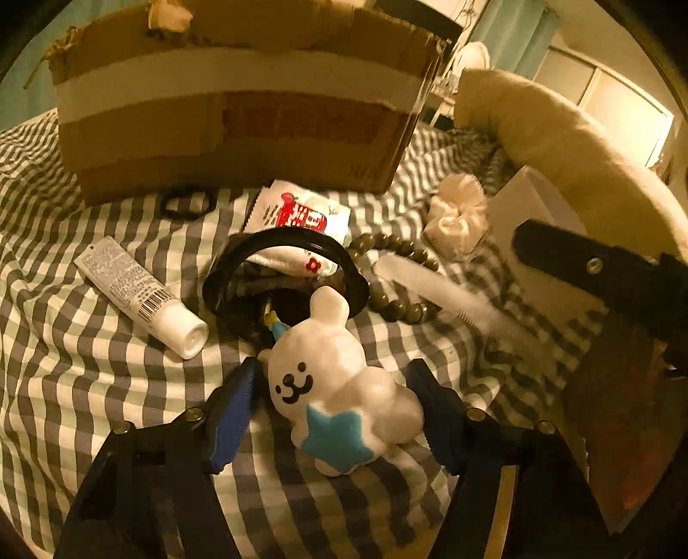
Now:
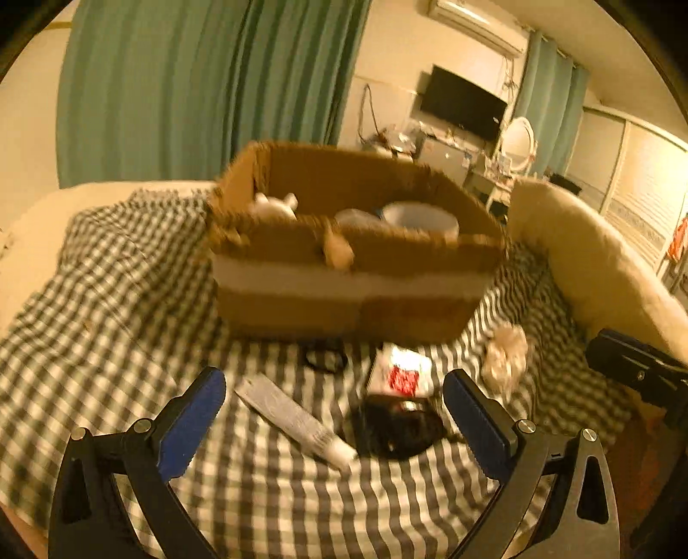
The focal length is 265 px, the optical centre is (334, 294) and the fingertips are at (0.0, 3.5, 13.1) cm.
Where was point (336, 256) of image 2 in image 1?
[165, 17]
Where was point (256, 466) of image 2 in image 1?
[67, 350]
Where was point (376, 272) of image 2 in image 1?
[231, 44]
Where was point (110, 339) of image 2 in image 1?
out of view
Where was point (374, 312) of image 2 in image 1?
[248, 123]
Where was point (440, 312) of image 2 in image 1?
[351, 130]
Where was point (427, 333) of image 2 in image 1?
[338, 167]
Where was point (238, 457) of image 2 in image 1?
[49, 337]
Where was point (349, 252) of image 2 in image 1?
[186, 15]
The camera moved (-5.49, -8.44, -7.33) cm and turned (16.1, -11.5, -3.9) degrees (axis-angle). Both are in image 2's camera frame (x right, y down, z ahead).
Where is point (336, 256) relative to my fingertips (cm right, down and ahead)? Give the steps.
In image 1: (165, 17)
Lens distortion: too large to triangulate
Depth by eye ≈ 16.5 cm
Right of the camera = (x - centre x) · depth / focal length = (336 - 334) · 16.5 / 265 = 0.1 cm
Down from the camera = (y - centre y) · depth / focal length = (256 - 294) · 16.5 / 265 = -2.4 cm
Offset = (right, down, depth) - fingertips = (0.1, -2.4, 16.5) - (0.0, 3.5, 13.1) = (0.1, -5.9, 3.4) cm
Is that point where the fingertips would close? no
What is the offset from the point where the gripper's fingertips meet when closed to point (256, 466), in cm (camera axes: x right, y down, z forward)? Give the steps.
In image 1: (67, 350)
Lens distortion: too large to triangulate
Depth by eye ≈ 16.3 cm
Right of the camera ≈ -5.9 cm
Down from the camera ≈ 13.0 cm
Offset = (right, down, depth) - fingertips = (-5.9, 13.0, 16.3) - (0.0, 3.5, 13.1) = (-5.9, 9.5, 3.2) cm
Is that point where the fingertips would close? no
